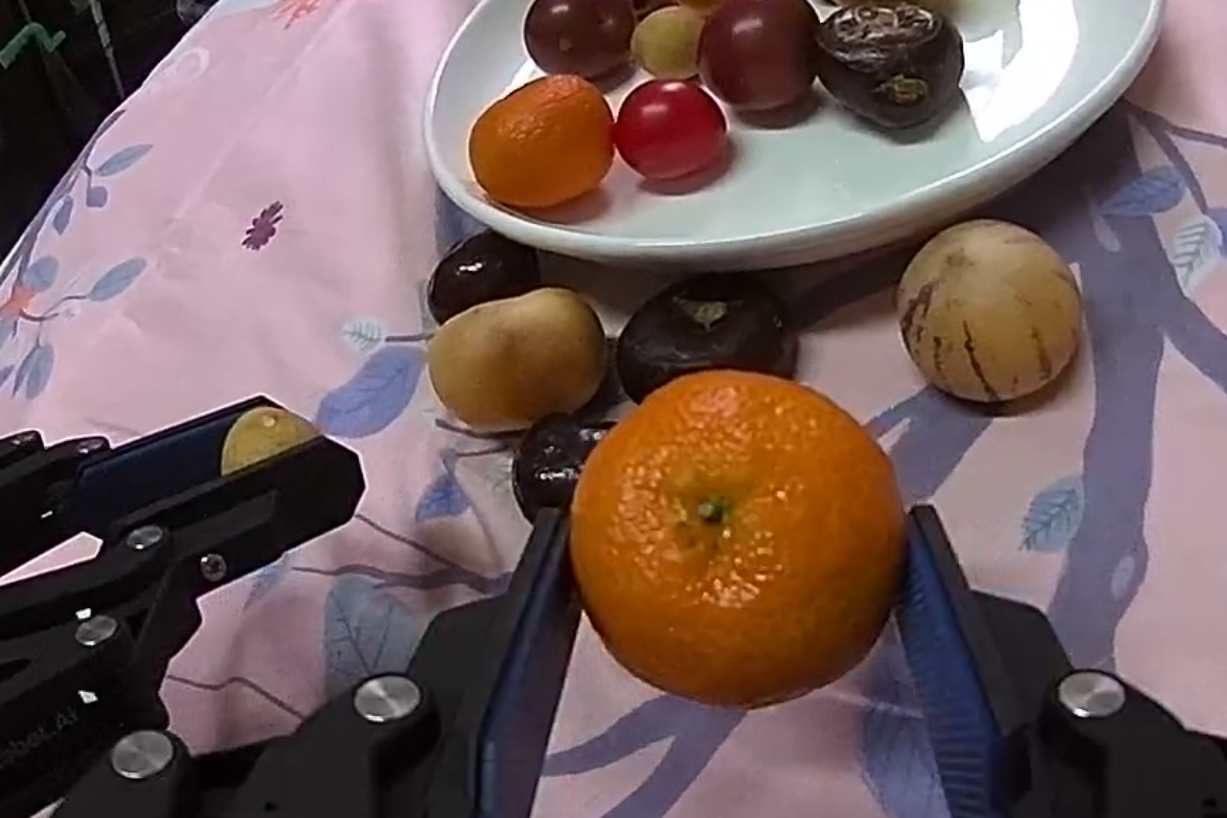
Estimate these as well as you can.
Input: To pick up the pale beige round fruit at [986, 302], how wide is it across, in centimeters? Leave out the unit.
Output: 4.1
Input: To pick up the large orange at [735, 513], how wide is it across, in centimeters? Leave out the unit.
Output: 4.4
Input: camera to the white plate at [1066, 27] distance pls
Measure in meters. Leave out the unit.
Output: 0.262
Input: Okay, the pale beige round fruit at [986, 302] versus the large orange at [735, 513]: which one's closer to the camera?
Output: large orange
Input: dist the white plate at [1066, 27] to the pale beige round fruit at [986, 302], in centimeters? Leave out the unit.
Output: 13.5
